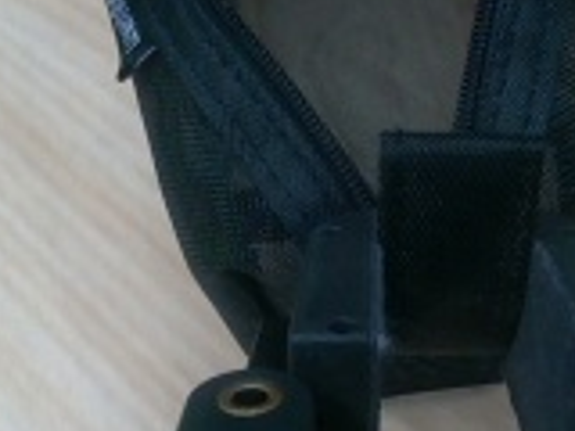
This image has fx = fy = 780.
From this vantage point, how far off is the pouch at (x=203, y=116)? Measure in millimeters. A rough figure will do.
about 114 mm
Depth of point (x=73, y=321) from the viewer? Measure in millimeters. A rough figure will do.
about 178 mm
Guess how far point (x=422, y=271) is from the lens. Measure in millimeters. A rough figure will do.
about 92 mm
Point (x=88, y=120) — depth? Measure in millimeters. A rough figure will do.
about 214 mm
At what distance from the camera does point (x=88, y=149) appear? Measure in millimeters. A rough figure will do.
about 207 mm
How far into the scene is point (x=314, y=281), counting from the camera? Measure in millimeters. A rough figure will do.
about 85 mm
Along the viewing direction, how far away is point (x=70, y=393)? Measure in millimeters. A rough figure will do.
about 167 mm
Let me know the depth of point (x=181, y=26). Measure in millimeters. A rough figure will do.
about 116 mm
